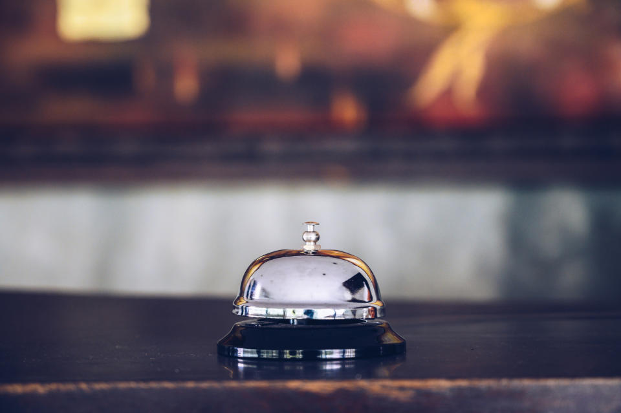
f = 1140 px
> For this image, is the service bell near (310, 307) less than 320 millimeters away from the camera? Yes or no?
No
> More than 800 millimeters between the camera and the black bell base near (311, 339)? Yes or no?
No
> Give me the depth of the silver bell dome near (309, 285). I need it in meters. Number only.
0.519
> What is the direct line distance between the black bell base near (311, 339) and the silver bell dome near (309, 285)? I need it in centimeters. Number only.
2.5
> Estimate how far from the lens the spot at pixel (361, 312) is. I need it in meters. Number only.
0.523
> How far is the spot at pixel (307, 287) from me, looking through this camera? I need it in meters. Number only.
0.518
